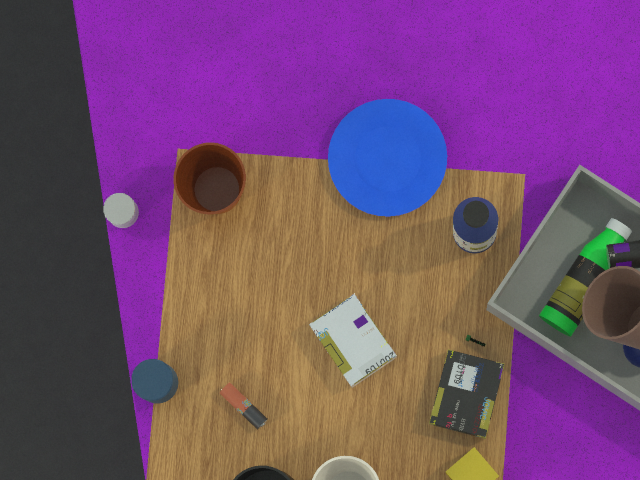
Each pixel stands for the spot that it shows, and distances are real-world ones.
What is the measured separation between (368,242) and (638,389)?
373 millimetres

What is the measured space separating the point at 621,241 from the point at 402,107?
31.5cm

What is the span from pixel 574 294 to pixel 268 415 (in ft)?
1.311

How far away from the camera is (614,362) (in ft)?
8.719

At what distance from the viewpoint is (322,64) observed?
273.3 cm

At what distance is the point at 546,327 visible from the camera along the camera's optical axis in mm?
2668

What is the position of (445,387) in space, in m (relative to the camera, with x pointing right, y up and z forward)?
(0.151, -0.177, 2.640)

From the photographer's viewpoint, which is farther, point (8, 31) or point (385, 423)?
point (8, 31)

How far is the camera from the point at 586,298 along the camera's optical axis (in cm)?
257.0

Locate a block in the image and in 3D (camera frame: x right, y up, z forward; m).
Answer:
(472, 468), at (0.181, -0.272, 2.608)

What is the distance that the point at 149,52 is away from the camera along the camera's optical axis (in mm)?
2748

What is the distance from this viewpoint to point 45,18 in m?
3.609

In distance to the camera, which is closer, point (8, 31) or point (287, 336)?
point (287, 336)

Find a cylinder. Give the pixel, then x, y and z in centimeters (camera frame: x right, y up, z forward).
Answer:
(121, 210), at (-24.3, 3.6, 268.9)

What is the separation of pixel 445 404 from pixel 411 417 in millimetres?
52

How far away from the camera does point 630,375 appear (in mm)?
2654

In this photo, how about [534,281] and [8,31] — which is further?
[8,31]

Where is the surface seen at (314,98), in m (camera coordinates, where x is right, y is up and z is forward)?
(-0.007, 0.176, 2.727)

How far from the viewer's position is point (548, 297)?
267.3 cm
